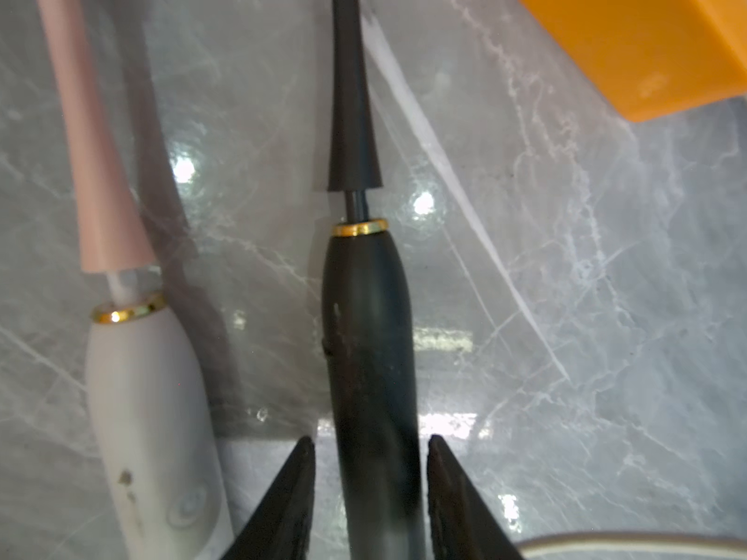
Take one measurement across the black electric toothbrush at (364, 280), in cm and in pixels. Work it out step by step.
True size ≈ 2.0 cm
Opposite edges: (322, 283), (405, 278)
Size in the image = √((405 − 322)² + (283 − 278)²) = 83 px
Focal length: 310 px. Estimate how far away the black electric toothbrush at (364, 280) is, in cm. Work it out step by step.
Distance from the camera = focal length × true size / size in the image = 310 × 2.0 / 83 = 7.5 cm
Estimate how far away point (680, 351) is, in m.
0.116
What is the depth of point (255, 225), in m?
0.086
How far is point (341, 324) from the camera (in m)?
0.074
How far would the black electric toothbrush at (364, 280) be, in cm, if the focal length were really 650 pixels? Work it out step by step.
Distance from the camera = focal length × true size / size in the image = 650 × 2.0 / 83 = 15.7 cm
